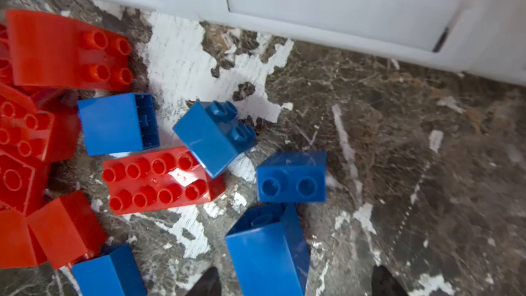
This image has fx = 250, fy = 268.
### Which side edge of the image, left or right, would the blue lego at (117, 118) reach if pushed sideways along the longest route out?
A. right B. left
A

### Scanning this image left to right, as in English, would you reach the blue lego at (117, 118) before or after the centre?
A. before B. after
A

